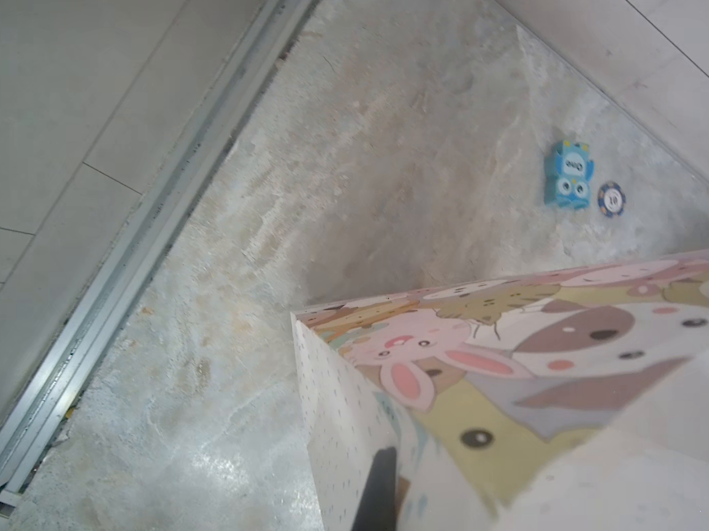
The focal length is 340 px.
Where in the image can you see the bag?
(527, 368)

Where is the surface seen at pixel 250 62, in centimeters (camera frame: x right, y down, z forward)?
(-9.7, -18.2, 34.2)

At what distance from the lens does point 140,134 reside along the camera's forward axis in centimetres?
31.3

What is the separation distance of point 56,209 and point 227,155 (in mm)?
129

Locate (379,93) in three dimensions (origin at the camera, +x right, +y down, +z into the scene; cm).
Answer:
(2.8, -16.8, 35.7)

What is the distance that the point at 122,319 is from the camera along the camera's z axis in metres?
0.322

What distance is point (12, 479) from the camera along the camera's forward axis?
30.9cm

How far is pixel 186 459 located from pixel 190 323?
11.3 cm

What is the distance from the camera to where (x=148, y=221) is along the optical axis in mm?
329

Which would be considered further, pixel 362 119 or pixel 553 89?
pixel 553 89

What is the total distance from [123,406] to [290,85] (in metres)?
0.310

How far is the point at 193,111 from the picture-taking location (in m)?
0.347

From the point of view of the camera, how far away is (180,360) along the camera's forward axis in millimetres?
325

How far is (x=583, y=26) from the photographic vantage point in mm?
397

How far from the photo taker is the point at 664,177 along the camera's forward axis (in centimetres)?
41.0

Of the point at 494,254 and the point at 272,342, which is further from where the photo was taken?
the point at 494,254

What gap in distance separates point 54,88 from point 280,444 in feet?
0.987

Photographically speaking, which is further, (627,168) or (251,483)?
(627,168)
